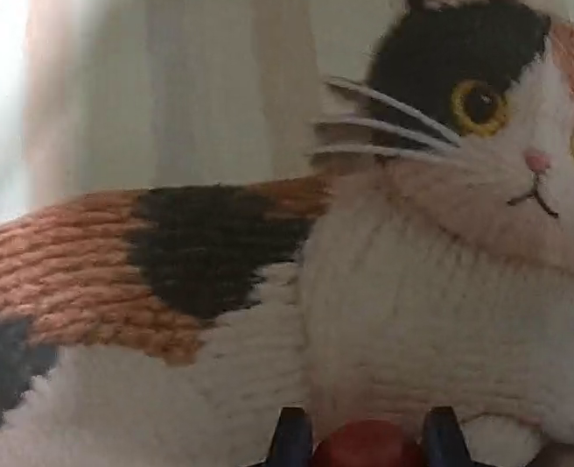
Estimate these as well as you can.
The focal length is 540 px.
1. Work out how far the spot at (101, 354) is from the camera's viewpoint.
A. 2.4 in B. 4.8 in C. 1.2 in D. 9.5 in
B
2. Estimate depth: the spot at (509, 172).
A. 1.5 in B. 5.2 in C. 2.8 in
B
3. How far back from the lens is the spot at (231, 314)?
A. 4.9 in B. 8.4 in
A
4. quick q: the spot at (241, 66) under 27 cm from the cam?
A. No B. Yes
B
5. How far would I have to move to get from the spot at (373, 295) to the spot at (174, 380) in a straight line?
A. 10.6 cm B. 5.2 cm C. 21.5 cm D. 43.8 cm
B
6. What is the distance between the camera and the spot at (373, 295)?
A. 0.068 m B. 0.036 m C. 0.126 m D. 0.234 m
C
